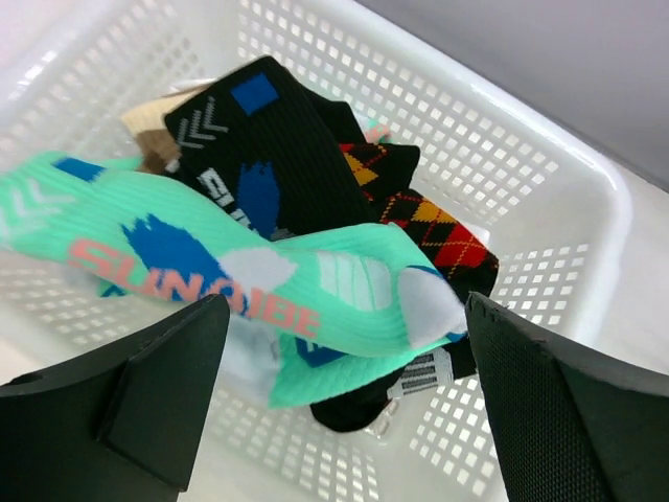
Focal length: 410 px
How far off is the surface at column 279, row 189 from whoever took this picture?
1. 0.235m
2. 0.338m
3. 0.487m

1

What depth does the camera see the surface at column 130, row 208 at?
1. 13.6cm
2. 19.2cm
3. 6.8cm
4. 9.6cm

2

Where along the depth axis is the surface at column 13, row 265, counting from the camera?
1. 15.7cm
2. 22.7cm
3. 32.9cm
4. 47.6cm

2

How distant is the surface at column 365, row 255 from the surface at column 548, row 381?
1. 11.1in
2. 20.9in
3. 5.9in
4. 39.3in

3

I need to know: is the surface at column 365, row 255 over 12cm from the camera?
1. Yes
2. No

1

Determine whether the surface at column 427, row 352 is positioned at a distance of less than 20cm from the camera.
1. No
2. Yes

1

